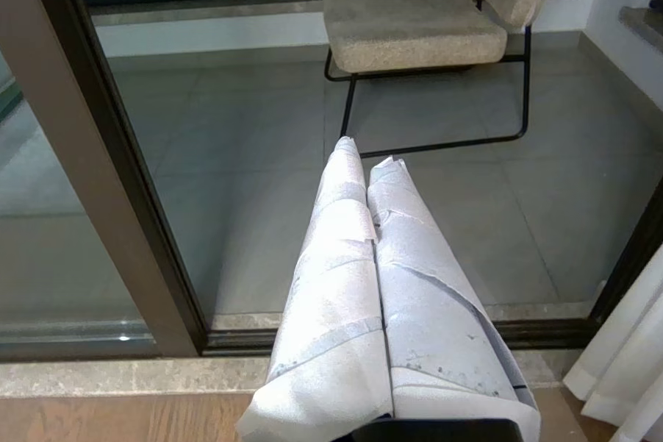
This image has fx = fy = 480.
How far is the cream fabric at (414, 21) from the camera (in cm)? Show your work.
Real size ≈ 52.6 cm
Endpoints: (326, 28), (487, 17)
Size in the image = √((487 - 326)² + (28 - 17)²) = 161 px
Depth = focal length · real size / size in the image = 480 · 52.6 / 161 = 156.8 cm
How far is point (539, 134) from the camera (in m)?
1.716
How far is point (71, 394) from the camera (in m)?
1.051
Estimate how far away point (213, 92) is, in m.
2.043
